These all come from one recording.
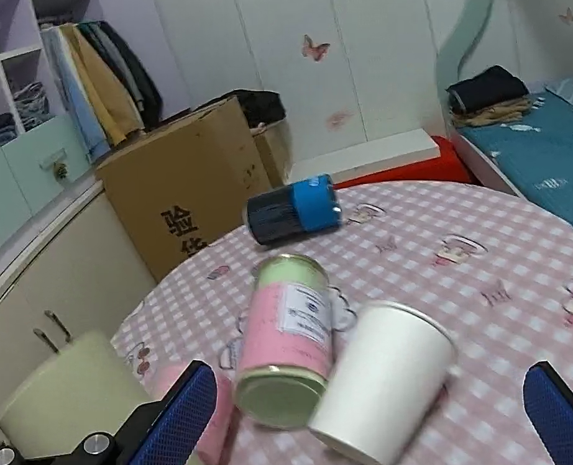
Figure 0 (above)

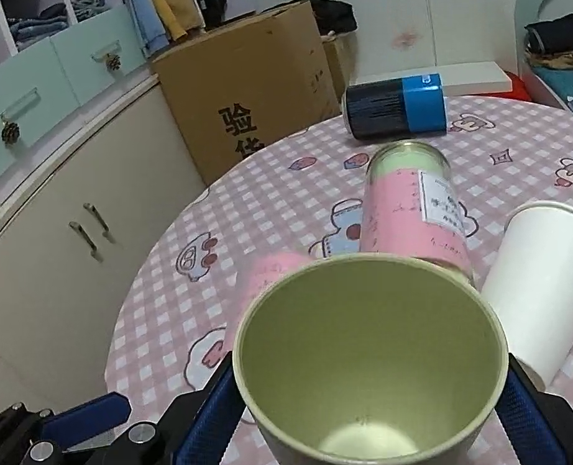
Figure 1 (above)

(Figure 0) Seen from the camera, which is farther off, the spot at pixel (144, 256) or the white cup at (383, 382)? the spot at pixel (144, 256)
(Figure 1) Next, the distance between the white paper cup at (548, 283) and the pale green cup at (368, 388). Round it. 0.10 m
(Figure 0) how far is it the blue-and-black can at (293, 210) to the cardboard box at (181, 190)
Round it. 0.77 m
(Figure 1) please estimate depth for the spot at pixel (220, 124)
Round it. 1.15 m
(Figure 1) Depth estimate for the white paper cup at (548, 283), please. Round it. 0.15 m
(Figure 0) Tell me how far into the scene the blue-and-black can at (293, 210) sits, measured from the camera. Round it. 0.46 m
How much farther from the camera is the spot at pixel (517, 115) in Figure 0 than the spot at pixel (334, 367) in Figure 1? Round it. 1.14 m
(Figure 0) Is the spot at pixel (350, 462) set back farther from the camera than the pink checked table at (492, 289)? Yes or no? no
